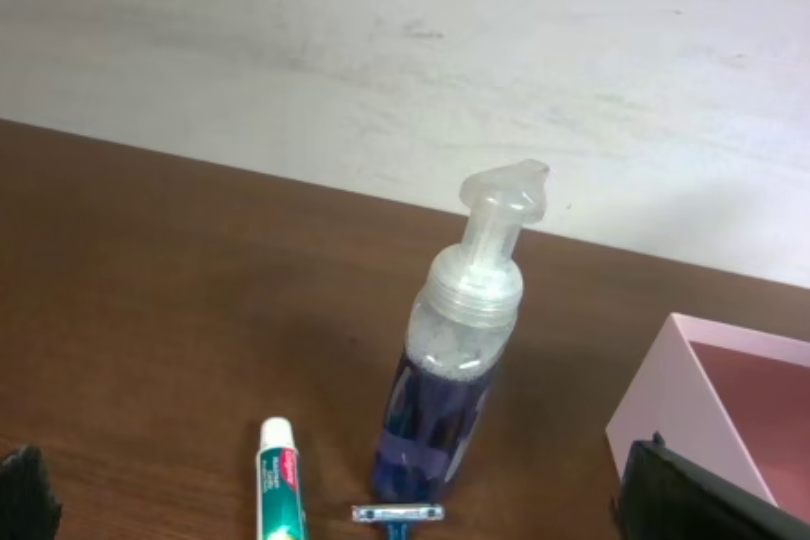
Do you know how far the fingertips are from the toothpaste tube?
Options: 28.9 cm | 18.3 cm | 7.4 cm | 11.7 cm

18.3 cm

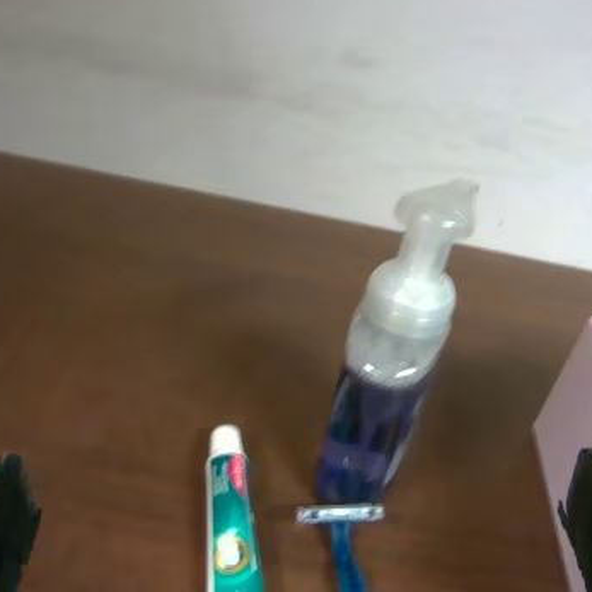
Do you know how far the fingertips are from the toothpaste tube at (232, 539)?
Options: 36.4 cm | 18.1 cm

18.1 cm

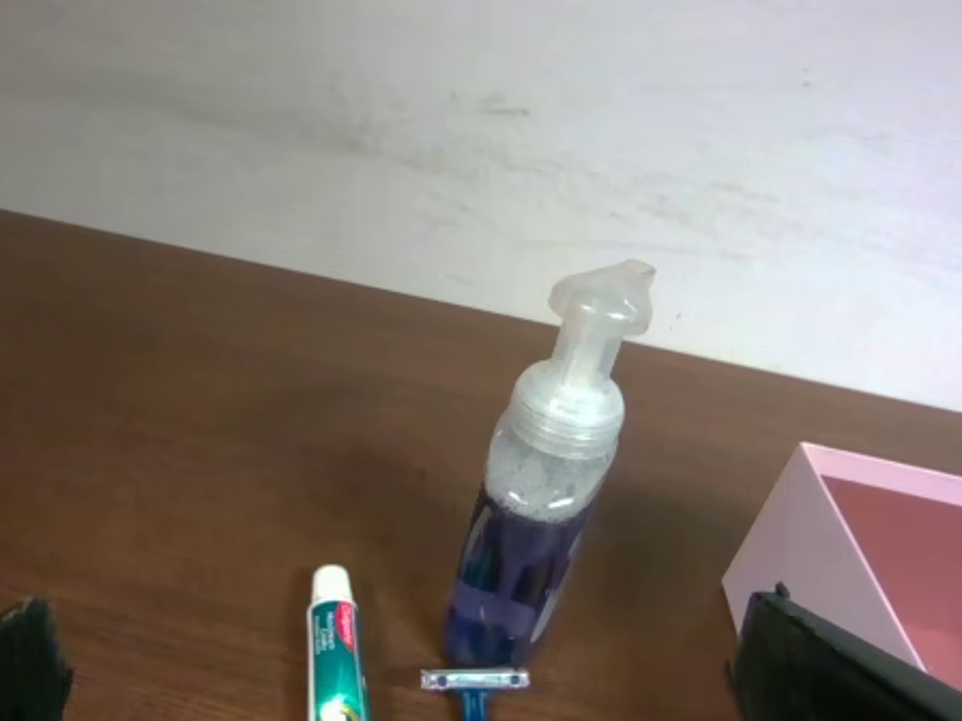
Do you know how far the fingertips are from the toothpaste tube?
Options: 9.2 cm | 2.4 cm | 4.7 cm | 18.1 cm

18.1 cm

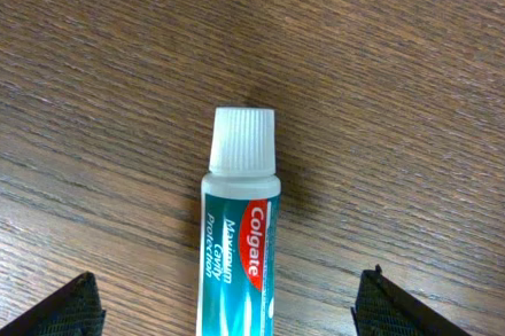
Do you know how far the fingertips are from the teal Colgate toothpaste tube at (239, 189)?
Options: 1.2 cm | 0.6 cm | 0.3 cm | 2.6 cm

2.6 cm

